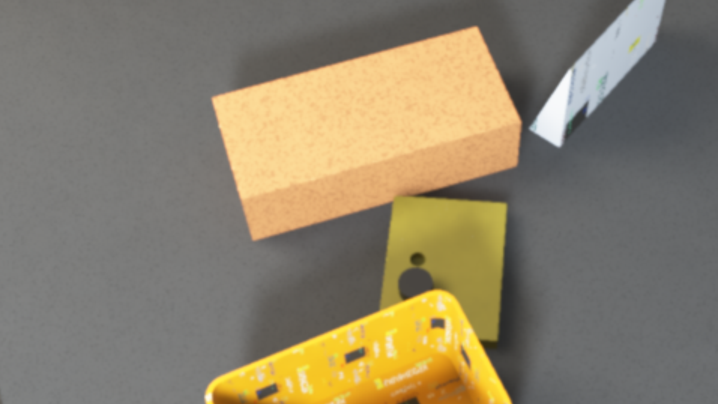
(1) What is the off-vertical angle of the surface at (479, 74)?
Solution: approximately 90°
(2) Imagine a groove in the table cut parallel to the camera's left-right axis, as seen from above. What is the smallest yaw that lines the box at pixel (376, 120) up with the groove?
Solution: approximately 16°
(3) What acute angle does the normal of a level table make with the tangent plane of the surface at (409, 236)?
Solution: approximately 90°
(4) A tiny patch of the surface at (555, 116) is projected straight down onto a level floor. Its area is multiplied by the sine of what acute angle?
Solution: approximately 0°
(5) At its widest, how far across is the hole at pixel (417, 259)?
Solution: approximately 0.5 inches
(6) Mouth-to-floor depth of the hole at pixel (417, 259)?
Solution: approximately 0.4 inches
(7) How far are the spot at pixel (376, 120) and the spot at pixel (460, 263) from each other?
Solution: approximately 5.6 inches
